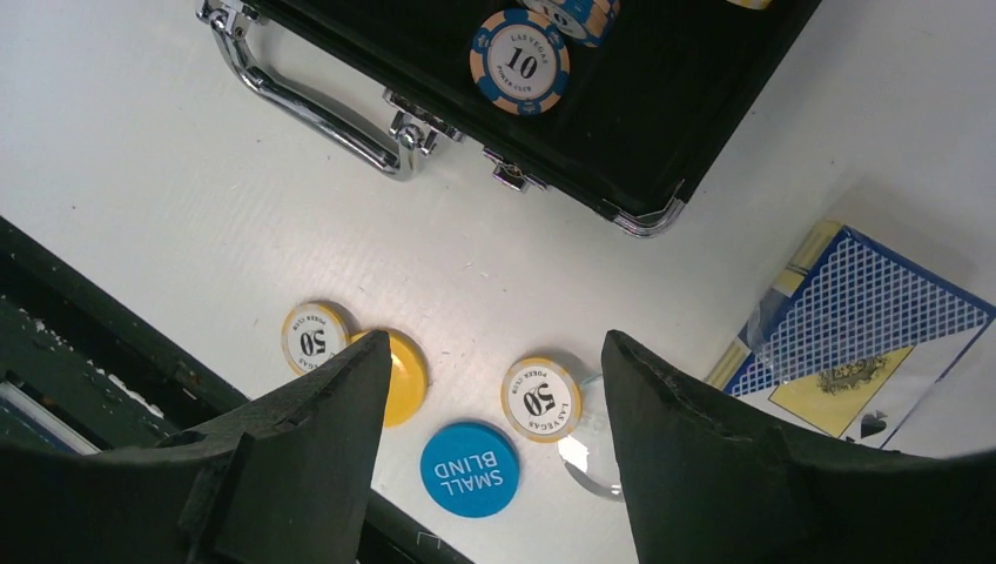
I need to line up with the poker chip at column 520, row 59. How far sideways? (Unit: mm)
9 right
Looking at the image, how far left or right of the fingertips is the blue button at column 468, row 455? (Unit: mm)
15 left
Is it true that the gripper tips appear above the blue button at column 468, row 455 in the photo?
yes
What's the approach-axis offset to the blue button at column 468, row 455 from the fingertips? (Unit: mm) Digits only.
9
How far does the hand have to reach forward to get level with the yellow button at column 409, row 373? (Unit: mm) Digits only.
40
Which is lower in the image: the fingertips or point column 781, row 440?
point column 781, row 440
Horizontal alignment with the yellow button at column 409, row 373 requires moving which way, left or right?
left
